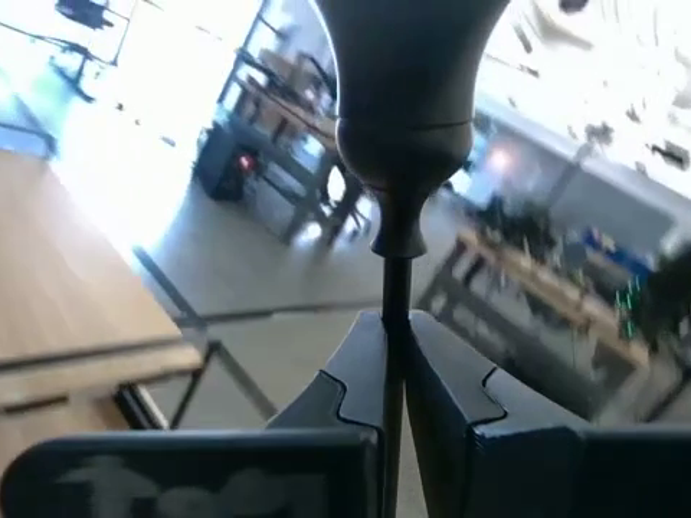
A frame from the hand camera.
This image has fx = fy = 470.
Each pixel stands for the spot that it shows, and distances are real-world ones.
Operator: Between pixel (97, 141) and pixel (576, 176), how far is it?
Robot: Somewhere around 12.0 feet.
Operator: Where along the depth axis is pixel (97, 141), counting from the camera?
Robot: Depth: 11.4 feet.
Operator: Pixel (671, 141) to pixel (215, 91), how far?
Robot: 12.1 feet
